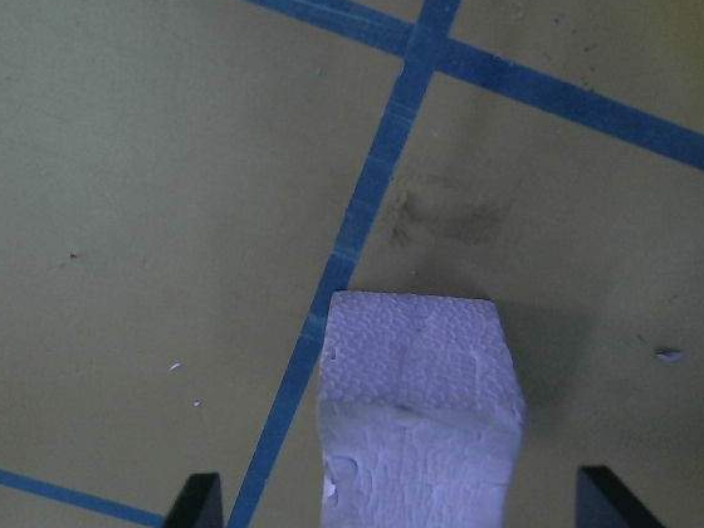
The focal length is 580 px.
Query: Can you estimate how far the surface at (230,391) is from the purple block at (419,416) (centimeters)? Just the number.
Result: 10.2
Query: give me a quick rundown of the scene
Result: A pale purple, foam-like block sits on a greyish-brown surface marked with crossing blue lines, and it runs down to the bottom edge of the frame. A few small crumbs and a dark smudge are on the surface around it. Two dark gripper tips show at the bottom, one on each side of the block.
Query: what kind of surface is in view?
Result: Flat, plain greyish-brown surface with scuffs
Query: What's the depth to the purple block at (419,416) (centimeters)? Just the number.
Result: 16.0
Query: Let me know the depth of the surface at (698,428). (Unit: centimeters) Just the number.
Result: 23.1
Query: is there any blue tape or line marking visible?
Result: Yes, blue lines that cross.
